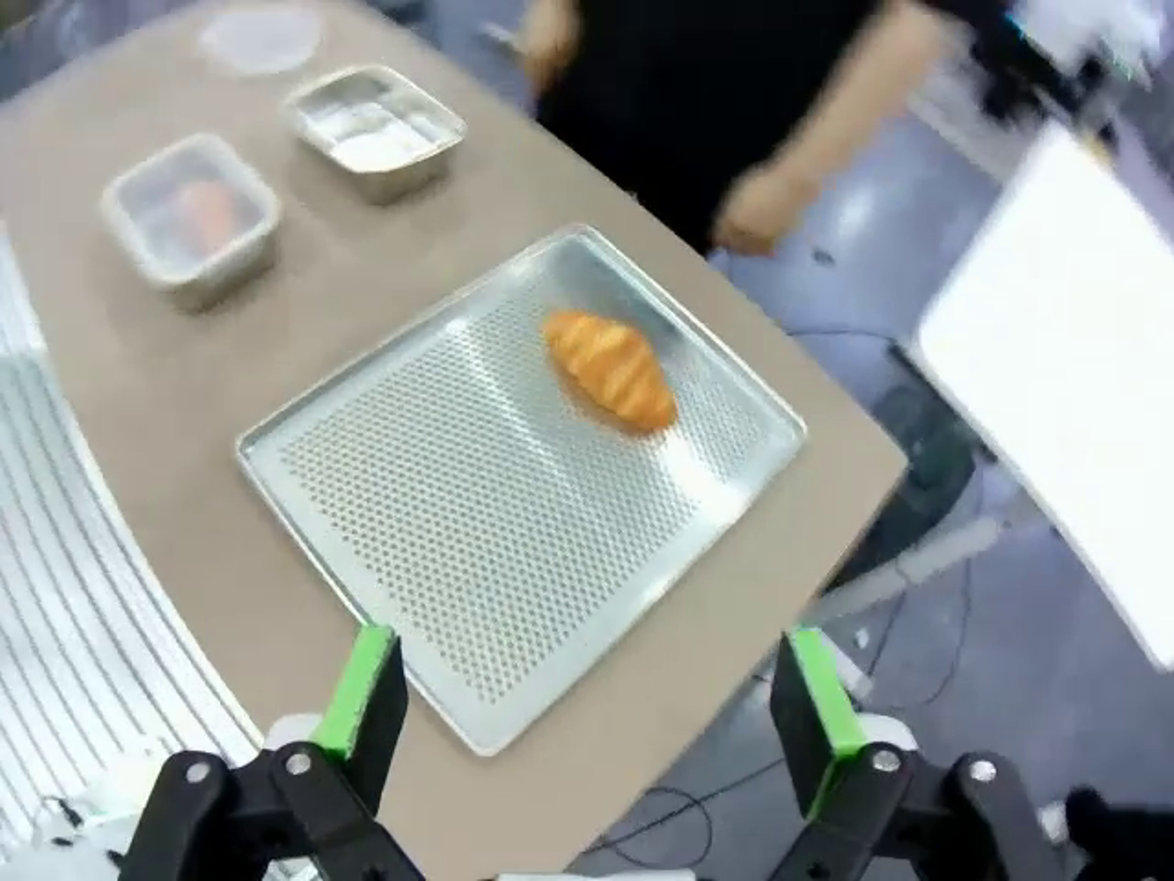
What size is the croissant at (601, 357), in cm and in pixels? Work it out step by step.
Actual size ≈ 13.9 cm
Edges: (556, 312), (670, 426)
Size in pixels = √((670 − 556)² + (426 − 312)²) = 161 px
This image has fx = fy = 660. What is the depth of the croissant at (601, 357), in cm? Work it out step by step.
Depth = focal length × actual size / size in pixels = 660 × 13.9 / 161 = 57.0 cm
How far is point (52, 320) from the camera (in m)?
0.486
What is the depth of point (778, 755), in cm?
133.3
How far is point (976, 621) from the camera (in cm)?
158.0
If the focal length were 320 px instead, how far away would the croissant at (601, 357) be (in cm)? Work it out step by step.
Depth = focal length × actual size / size in pixels = 320 × 13.9 / 161 = 27.6 cm
